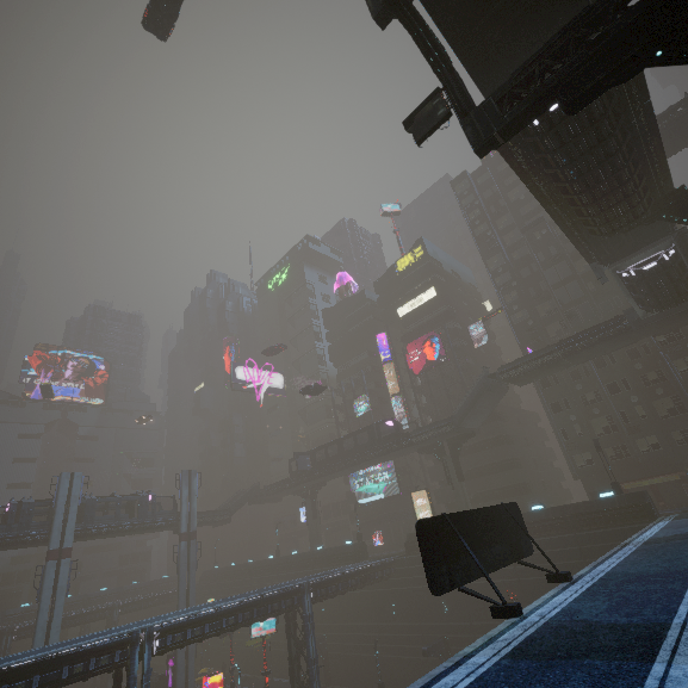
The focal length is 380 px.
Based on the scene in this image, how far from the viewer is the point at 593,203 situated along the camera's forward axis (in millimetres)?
19662

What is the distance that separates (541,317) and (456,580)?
43412 millimetres

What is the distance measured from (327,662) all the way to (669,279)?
53451 millimetres

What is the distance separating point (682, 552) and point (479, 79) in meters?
20.4

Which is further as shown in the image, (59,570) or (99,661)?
(59,570)

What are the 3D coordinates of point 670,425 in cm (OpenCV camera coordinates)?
(3200, 793, 3712)

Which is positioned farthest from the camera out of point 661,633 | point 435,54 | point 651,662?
point 435,54

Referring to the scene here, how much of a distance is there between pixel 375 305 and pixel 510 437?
33.5 meters

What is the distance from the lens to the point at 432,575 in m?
11.3

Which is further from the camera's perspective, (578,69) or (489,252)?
(489,252)

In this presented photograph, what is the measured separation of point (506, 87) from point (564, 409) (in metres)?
39.9

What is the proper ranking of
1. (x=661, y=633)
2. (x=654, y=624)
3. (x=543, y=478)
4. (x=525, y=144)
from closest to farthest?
(x=661, y=633)
(x=654, y=624)
(x=525, y=144)
(x=543, y=478)

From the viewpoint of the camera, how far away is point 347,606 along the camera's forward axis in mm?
46683

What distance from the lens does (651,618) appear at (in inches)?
338

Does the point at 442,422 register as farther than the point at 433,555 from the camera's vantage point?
Yes

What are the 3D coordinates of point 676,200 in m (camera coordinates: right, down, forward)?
(18.74, -8.06, 21.13)

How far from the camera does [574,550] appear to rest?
31.3 meters

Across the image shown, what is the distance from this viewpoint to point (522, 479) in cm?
4639

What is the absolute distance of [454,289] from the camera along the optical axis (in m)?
63.8

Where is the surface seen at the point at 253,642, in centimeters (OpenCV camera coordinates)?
(-1238, 4082, 5315)

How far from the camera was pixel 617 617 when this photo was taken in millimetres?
9118

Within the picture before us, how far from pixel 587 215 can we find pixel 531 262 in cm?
3183

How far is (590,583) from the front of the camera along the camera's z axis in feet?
42.2
